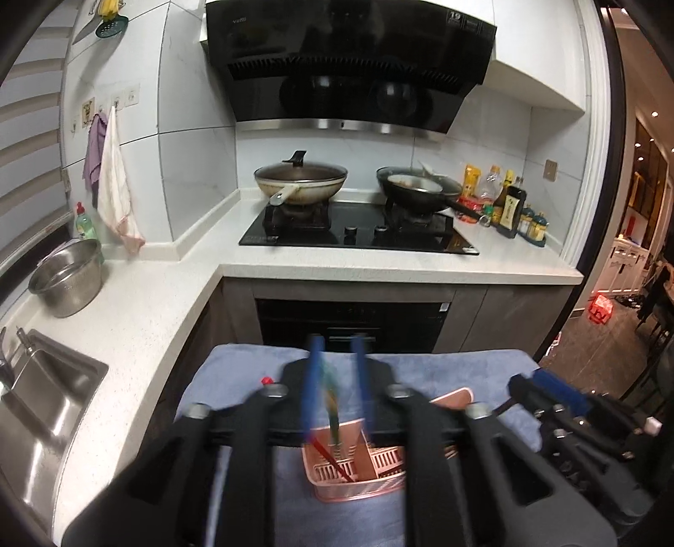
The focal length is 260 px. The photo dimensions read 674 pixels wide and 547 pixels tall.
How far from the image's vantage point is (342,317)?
2.529 feet

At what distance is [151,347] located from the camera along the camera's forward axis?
14.86 inches

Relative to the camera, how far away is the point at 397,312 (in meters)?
0.766

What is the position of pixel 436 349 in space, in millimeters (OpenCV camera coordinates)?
(364, 281, 873)

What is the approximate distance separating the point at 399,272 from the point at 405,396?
61.8cm

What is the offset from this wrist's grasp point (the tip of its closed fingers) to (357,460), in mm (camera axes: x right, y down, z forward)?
(26, 196, 128)

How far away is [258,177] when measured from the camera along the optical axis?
78.3cm

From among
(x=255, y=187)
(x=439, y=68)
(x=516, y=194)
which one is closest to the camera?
(x=439, y=68)

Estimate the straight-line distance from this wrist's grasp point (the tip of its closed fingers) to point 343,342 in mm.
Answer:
727

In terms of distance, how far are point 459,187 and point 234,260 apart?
2.631ft

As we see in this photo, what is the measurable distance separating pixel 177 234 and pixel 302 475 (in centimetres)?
67.1

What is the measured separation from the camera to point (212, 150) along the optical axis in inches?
31.11

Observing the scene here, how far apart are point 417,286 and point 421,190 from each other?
0.310 meters

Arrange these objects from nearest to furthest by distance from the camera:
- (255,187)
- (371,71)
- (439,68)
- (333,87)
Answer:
(439,68)
(371,71)
(333,87)
(255,187)

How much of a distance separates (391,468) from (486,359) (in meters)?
0.312

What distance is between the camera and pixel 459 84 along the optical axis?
66.3cm

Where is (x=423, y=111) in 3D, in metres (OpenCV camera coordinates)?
(0.340, -0.639, 0.839)

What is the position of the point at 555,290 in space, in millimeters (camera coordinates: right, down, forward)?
(860, 69, 747)

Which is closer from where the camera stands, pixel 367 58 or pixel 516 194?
pixel 367 58

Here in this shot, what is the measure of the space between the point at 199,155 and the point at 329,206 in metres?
0.563

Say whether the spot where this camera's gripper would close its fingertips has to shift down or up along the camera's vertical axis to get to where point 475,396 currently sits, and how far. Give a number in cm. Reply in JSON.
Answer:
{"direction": "down", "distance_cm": 18.7}

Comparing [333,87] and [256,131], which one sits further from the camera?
[256,131]

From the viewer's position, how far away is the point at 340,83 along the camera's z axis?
75.7cm

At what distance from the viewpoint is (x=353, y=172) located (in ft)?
3.598

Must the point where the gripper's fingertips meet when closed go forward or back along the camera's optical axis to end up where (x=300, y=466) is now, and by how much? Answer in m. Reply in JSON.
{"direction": "forward", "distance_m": 0.156}

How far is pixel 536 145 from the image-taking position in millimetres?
908
